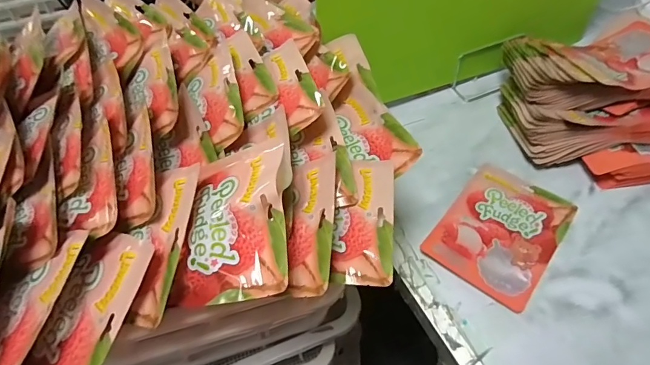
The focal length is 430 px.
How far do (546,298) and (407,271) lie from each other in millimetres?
187

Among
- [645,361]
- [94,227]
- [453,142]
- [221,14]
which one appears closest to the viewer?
[94,227]

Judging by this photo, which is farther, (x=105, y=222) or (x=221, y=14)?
(x=221, y=14)

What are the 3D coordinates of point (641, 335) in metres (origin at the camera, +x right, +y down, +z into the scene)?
(0.398, 0.193, 0.538)

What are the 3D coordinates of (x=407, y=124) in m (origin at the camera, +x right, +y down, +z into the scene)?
(0.146, -0.104, 0.762)

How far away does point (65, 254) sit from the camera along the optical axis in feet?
1.28

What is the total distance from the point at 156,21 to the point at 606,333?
0.74 meters

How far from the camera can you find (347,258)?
1.431ft

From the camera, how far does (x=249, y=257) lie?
0.38m

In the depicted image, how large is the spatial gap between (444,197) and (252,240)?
1.335 feet

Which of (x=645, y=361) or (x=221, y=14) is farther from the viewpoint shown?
(x=221, y=14)

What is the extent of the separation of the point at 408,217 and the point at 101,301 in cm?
43.3

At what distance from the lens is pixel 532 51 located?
2.354 ft

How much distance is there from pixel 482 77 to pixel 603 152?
10.26 inches

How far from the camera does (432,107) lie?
2.604ft

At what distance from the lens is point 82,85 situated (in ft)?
1.71

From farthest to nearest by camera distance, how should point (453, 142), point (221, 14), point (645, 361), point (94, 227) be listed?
point (453, 142), point (221, 14), point (645, 361), point (94, 227)

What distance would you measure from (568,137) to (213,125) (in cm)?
53.7

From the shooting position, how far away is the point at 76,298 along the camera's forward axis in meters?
0.39

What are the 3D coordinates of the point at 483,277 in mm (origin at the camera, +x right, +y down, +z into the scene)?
(222, 132, 597)

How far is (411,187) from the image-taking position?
2.273 ft

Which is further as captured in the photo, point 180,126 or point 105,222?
point 180,126

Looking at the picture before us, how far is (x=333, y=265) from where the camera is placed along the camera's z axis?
43.1cm
